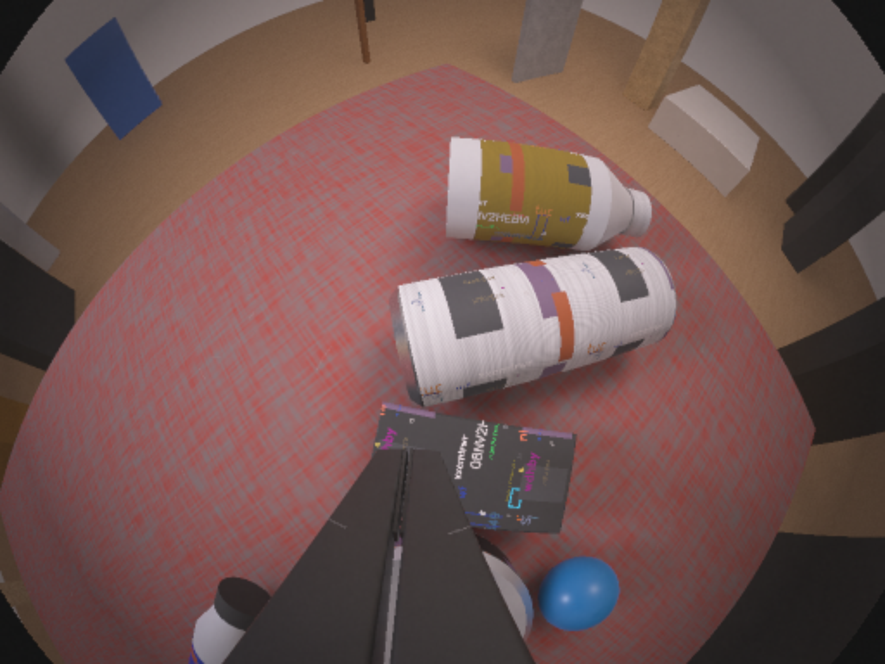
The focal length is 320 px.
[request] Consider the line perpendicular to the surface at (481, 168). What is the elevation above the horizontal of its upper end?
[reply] Around 67°.
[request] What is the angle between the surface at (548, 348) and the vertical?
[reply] Around 45°.
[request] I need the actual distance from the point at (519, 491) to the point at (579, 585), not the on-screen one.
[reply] Around 6 centimetres.
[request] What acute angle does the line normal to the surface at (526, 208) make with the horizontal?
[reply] Around 31°.
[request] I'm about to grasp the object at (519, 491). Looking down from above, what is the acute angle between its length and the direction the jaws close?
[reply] Around 10°.
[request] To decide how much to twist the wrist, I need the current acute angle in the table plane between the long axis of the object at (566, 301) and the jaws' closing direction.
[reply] Around 13°.
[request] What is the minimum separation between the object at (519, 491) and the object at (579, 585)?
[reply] Around 2 centimetres.
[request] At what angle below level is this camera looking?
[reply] Around 71°.
